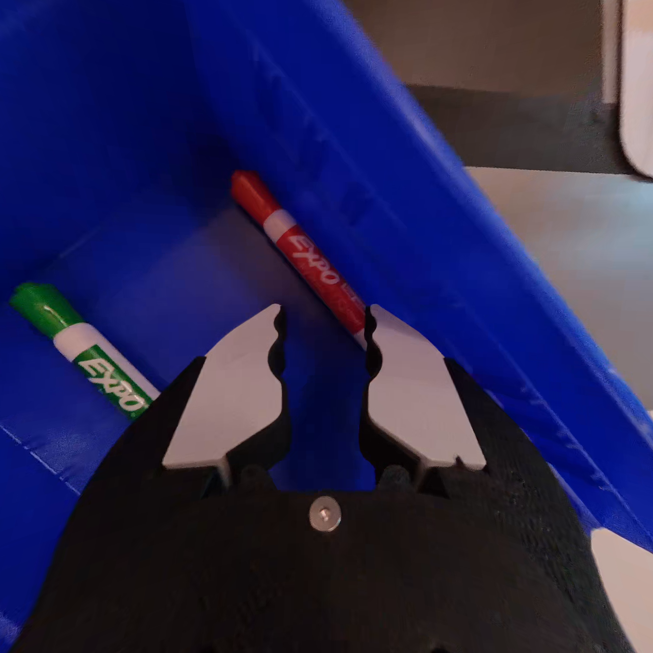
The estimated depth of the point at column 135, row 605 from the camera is 4.0 cm.
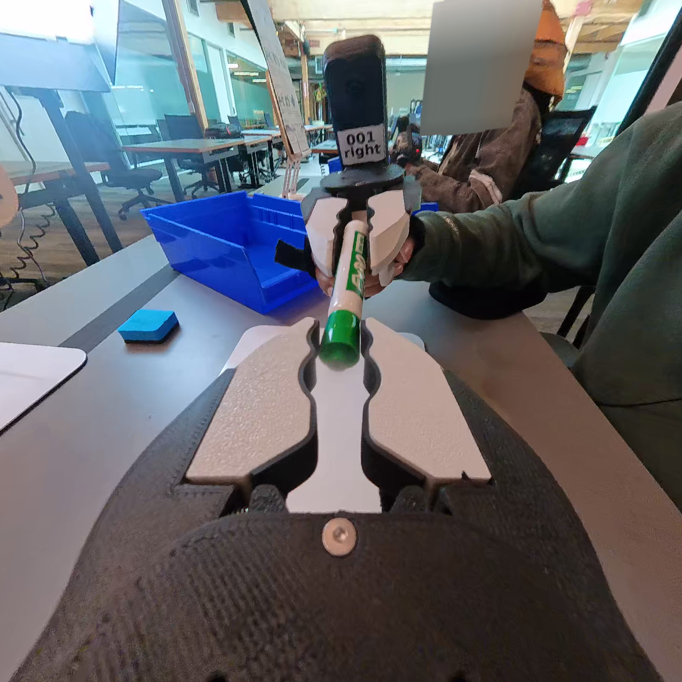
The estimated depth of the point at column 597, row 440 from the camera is 25.1 cm.
